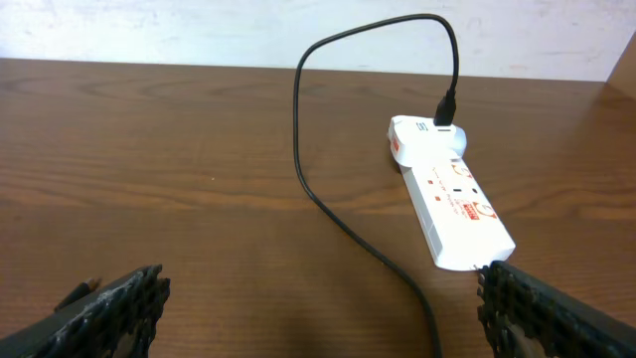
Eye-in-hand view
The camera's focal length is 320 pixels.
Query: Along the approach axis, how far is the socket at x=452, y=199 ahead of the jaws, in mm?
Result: 167mm or so.
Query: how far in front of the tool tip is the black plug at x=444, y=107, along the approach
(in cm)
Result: Still 23.4cm.
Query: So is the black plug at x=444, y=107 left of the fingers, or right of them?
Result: Right for the black plug at x=444, y=107.
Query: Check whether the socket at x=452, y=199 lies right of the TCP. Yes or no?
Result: yes
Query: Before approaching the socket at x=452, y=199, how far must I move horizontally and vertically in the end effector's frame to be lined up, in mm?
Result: It's 114mm to the right and 57mm down.
